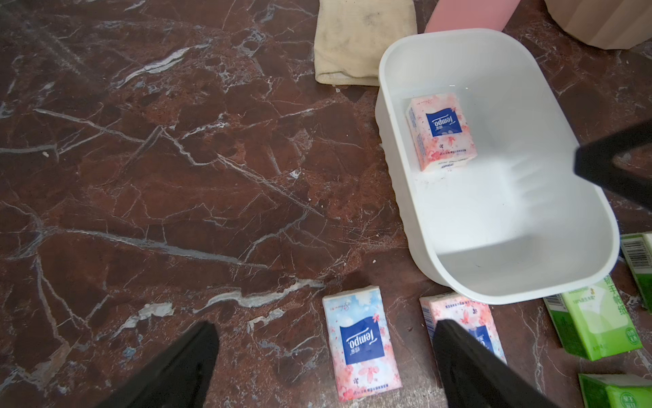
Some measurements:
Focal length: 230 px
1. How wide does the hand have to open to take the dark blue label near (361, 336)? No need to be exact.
The dark blue label near (361, 336): about 3 centimetres.
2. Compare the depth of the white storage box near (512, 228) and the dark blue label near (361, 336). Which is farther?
Looks like the white storage box.
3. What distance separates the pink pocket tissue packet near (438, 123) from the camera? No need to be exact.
It's 24 centimetres away.
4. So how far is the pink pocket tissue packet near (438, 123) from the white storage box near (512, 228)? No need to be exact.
I'd say 13 centimetres.
